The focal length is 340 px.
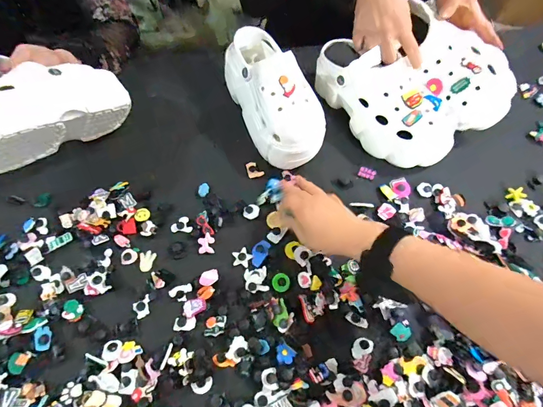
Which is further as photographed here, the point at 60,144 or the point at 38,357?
the point at 60,144

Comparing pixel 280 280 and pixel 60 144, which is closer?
pixel 280 280

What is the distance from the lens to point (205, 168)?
1.730 feet

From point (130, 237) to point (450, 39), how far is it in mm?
560

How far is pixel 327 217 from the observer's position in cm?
40.7

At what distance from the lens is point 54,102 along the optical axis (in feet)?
1.48

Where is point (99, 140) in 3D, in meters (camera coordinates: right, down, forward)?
(-0.275, -0.102, 0.542)

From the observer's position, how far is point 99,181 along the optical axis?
526mm

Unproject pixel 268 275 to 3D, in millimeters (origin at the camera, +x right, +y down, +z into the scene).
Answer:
(-4, 96, 449)

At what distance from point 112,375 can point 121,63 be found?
0.53 metres

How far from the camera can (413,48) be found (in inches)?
19.77

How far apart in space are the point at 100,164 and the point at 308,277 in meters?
0.36

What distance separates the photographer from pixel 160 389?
390 millimetres

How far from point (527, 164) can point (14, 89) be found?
0.74 metres

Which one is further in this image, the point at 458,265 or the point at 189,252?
the point at 189,252

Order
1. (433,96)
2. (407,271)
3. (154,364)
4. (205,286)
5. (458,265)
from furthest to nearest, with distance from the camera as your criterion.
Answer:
(433,96)
(205,286)
(154,364)
(407,271)
(458,265)

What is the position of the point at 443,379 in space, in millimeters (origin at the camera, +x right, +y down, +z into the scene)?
(197, 203, 388)

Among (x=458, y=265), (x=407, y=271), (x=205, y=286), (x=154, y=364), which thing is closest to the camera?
(x=458, y=265)

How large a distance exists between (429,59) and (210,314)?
1.615 ft

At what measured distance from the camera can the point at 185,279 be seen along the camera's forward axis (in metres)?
0.45

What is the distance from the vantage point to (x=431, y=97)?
1.642 feet

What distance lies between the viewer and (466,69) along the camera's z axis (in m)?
0.50

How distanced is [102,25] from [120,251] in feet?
1.52
